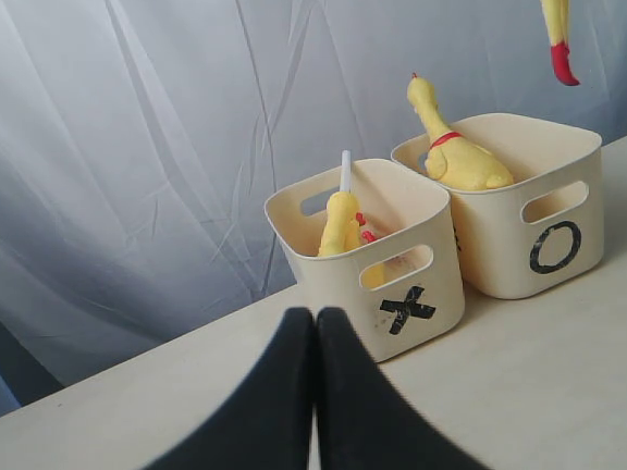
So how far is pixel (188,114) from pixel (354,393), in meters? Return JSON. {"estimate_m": 0.764}
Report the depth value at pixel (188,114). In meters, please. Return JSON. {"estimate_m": 0.793}
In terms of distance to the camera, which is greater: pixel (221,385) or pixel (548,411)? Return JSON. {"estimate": "pixel (221,385)"}
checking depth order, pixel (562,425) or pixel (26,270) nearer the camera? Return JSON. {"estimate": "pixel (562,425)"}
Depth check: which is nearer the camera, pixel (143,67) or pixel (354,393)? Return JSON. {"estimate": "pixel (354,393)"}
